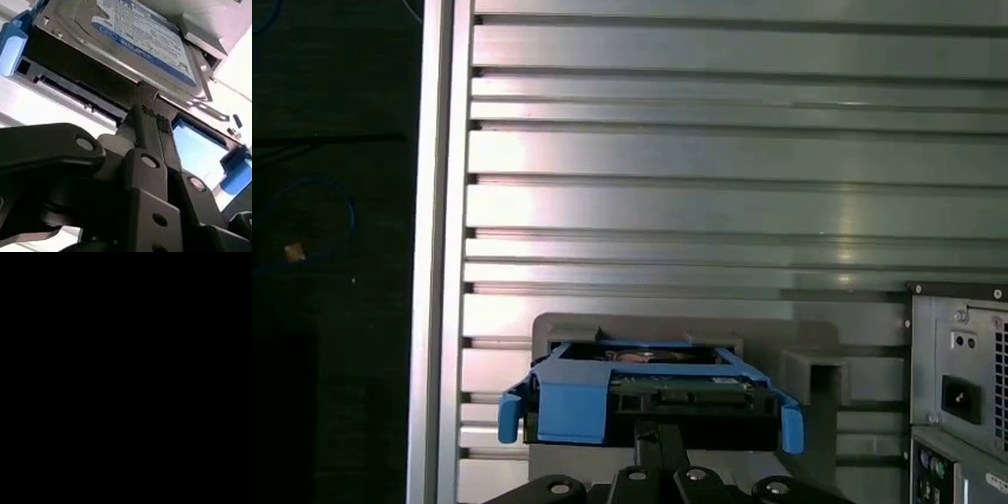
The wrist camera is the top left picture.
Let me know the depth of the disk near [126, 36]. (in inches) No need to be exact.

8

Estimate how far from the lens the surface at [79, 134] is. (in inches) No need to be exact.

5

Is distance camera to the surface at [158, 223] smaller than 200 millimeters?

Yes

